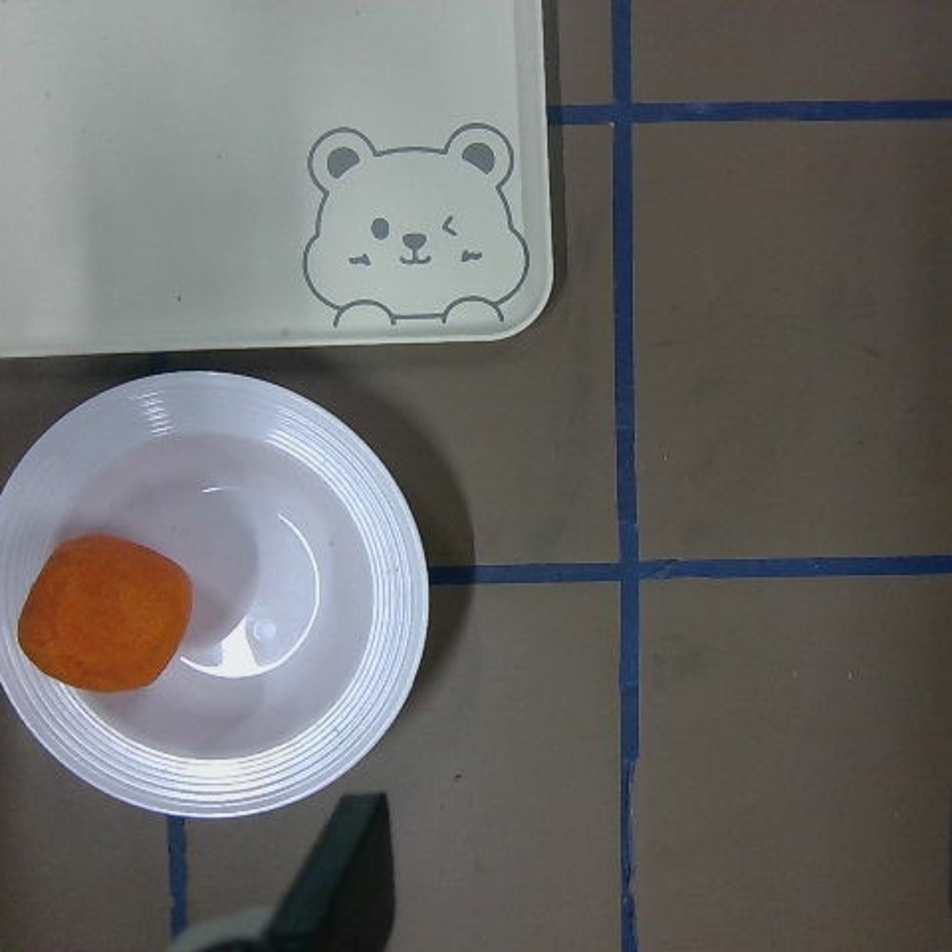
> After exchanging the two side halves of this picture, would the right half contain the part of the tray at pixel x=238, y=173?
Yes.
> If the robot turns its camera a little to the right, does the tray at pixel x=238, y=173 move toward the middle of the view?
No.
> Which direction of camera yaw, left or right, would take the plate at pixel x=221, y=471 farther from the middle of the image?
Right.
